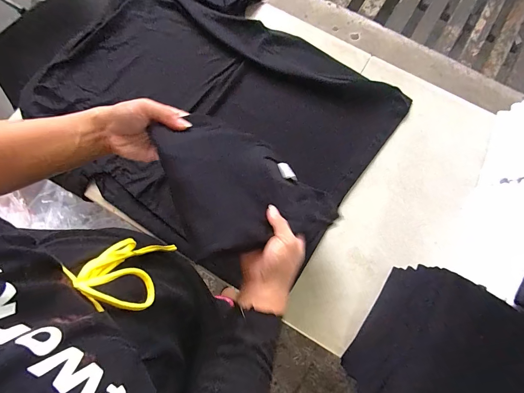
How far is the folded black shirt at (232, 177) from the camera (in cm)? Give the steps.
Edges: (197, 116), (243, 252)
True size: about 20.5 cm
Apparent size = sqrt((243 - 197)^2 + (252 - 116)^2) = 144 px
Focal length: about 290 px
Depth = focal length * true size / apparent size = 290 * 20.5 / 144 = 41.3 cm
